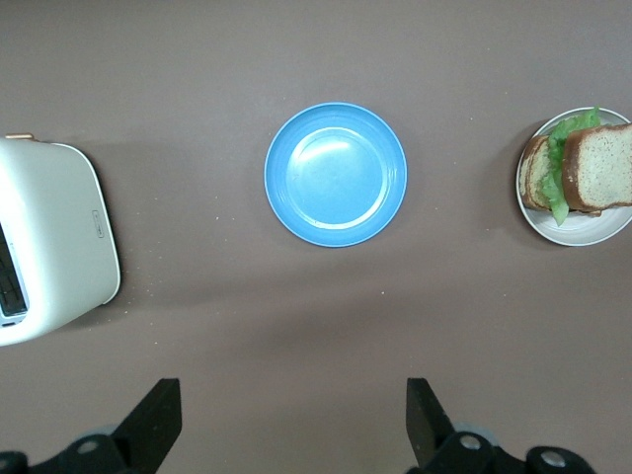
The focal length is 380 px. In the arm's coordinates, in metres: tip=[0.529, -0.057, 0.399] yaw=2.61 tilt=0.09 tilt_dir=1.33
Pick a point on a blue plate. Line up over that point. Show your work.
Blue plate: at (334, 173)
Spot straight below the gripper: (304, 237)
Gap right in the image ≈ 0.044 m
Gap up in the image ≈ 0.089 m
Image right, in the arm's axes = (cos(yaw), sin(yaw)) = (cos(2.61), sin(2.61)) = (-0.862, 0.507)
Image up, in the arm's axes = (-sin(yaw), cos(yaw)) = (-0.507, -0.862)
Move = gap right × image right + gap up × image up = 0.044 × (-0.862, 0.507) + 0.089 × (-0.507, -0.862) = (-0.083, -0.054) m
New position = tip + move = (0.529, -0.057) + (-0.083, -0.054) = (0.446, -0.111) m
Length of the move = √((-0.083)² + (-0.054)²) = 0.099 m
Already lined up (within 0.02 m)? 0.099 ≥ 0.02, so no
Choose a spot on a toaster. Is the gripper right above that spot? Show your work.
Toaster: at (60, 271)
Spot straight below the gripper: (304, 237)
Gap right in the image ≈ -0.266 m
Gap up in the image ≈ -0.009 m
Image right, in the arm's axes = (cos(yaw), sin(yaw)) = (cos(2.61), sin(2.61)) = (-0.862, 0.507)
Image up, in the arm's axes = (-sin(yaw), cos(yaw)) = (-0.507, -0.862)
Move = gap right × image right + gap up × image up = -0.266 × (-0.862, 0.507) + (-0.009) × (-0.507, -0.862) = (0.234, -0.127) m
New position = tip + move = (0.529, -0.057) + (0.234, -0.127) = (0.763, -0.184) m
Length of the move = √(0.234² + (-0.127)²) = 0.266 m
Lined up (within 0.02 m)? 0.266 ≥ 0.02, so no
